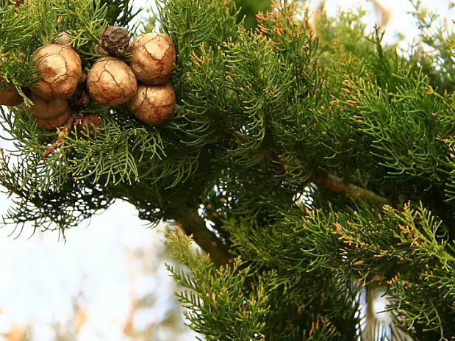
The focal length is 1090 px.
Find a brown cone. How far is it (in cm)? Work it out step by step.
Position in the image: (57, 71)
Endpoints: (55, 98), (59, 45)
Span in the image = √((59 − 55)² + (98 − 45)²) = 53 px
Real span ≈ 2.8 cm
Depth = focal length × real span / span in the image = 1090 × 2.8 / 53 = 57.6 cm
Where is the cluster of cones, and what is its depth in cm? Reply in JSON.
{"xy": [98, 84], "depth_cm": 57.5}
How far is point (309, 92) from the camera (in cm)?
65.6
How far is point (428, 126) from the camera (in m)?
0.637
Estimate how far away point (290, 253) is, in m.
0.667
